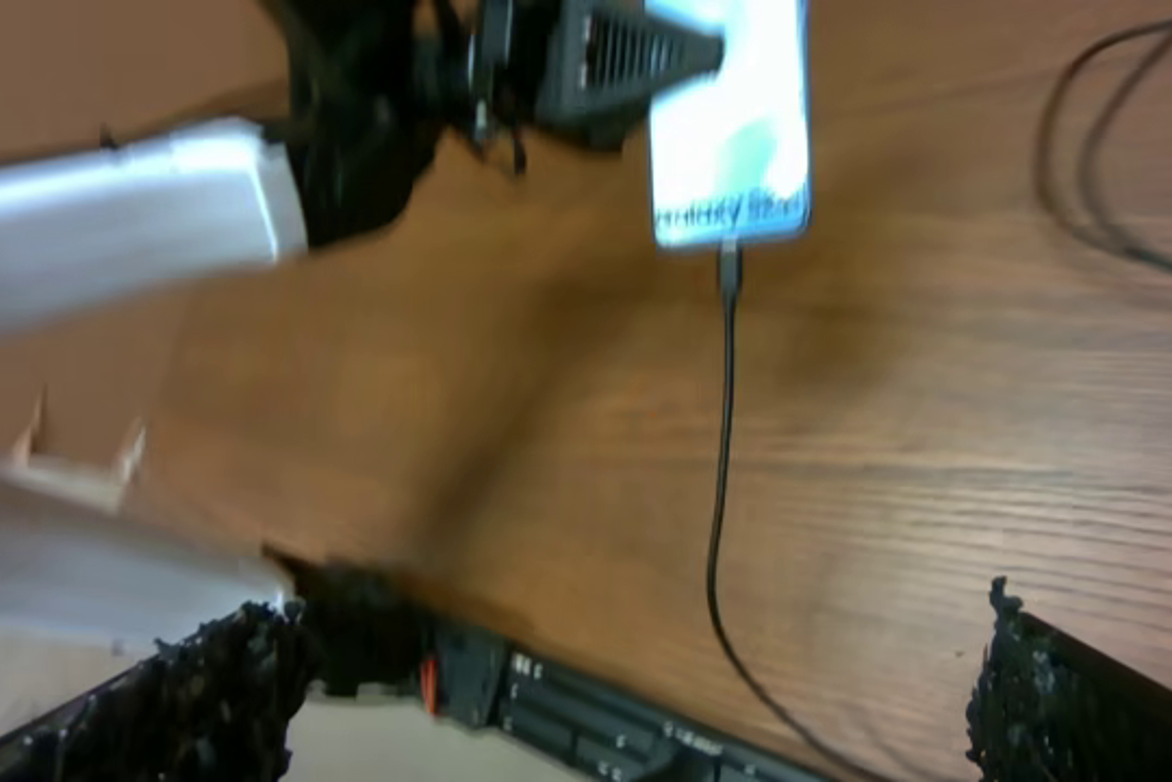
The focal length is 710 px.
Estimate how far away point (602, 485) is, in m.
0.55
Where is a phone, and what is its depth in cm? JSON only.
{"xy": [730, 120], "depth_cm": 31.6}
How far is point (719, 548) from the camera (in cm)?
48.9
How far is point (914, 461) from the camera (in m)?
0.45
